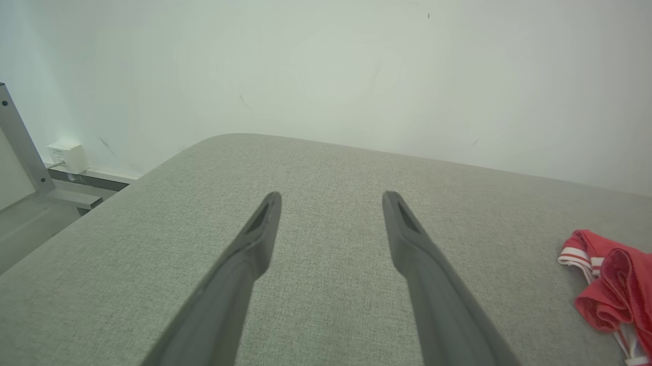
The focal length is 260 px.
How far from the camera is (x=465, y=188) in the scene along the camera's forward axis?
0.364 meters

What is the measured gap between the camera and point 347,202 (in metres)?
0.310

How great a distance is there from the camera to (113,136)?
2.468 ft

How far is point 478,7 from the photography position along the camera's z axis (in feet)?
1.621

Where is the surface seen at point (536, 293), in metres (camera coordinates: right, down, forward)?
(0.196, 0.103, 0.219)

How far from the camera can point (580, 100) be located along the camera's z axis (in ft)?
1.755

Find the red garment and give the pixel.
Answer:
[620, 286]

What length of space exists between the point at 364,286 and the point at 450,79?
1.750ft

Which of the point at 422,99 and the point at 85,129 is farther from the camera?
the point at 85,129

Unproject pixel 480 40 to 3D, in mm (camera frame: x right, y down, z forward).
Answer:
(324, -299, 519)

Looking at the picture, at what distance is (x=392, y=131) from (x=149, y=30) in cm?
63.7

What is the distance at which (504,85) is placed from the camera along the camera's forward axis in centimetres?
54.8

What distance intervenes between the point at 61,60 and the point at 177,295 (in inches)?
34.29

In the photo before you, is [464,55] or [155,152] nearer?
[464,55]

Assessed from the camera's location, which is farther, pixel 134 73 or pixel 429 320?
pixel 134 73

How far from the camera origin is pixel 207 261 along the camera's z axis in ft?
0.756

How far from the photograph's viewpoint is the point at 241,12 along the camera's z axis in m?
0.557

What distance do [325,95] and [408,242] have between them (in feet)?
1.907
